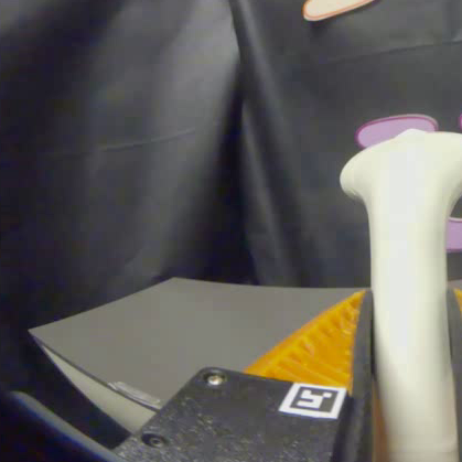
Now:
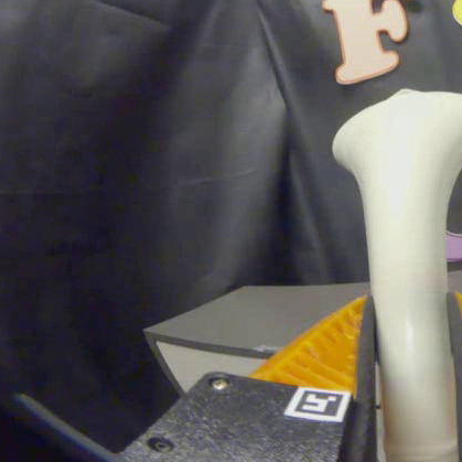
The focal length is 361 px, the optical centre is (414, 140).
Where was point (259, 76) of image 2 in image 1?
[212, 18]
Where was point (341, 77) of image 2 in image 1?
[309, 12]
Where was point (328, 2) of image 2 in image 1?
out of view
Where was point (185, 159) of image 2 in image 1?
[108, 120]
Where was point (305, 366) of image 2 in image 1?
on the gripper
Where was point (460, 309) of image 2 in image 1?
on the gripper
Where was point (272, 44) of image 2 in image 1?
out of view
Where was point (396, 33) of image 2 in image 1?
out of view
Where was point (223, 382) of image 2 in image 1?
on the gripper
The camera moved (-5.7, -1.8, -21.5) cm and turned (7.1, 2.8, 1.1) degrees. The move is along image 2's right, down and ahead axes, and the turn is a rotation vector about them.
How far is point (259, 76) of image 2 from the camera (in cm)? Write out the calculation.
Same point in image 1: (212, 18)
Lens distortion: too large to triangulate
Depth ≈ 83.9 cm
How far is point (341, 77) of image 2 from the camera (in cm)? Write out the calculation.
Same point in image 1: (309, 12)
Lens distortion: too large to triangulate
Depth ≈ 89.0 cm
